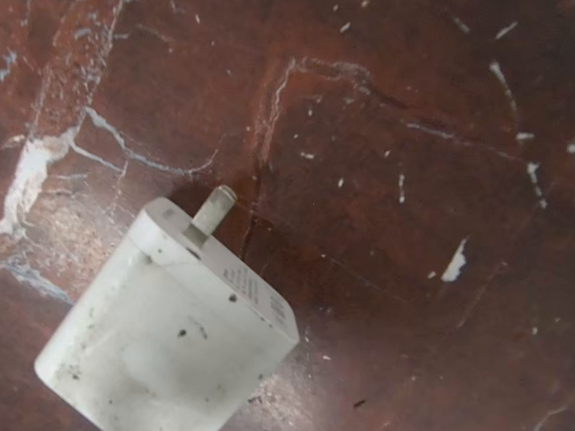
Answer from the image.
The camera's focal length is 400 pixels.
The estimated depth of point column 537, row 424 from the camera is six inches.
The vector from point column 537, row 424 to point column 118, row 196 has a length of six inches.
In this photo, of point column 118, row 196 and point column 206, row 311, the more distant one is point column 118, row 196.
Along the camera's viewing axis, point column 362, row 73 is five inches out.
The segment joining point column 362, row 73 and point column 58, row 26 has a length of four inches.
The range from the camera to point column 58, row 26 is five inches.
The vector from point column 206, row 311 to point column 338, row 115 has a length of three inches.
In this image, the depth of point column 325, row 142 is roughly five inches.
